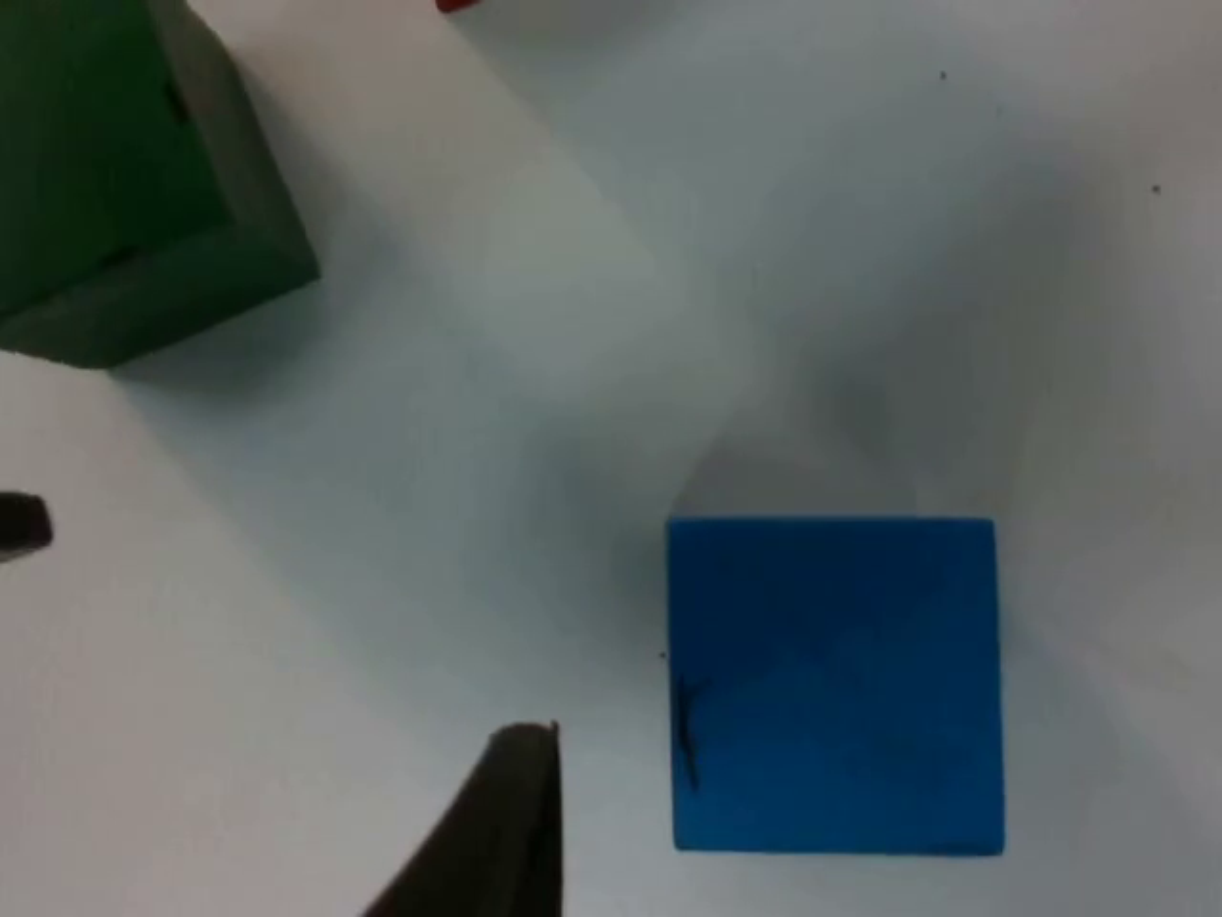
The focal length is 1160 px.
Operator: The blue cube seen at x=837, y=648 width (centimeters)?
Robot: 4.7cm
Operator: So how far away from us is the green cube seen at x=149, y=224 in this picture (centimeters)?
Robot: 17.9cm
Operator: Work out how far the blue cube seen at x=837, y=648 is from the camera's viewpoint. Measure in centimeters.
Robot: 17.1cm
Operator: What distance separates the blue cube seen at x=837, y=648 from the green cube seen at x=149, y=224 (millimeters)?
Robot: 122mm
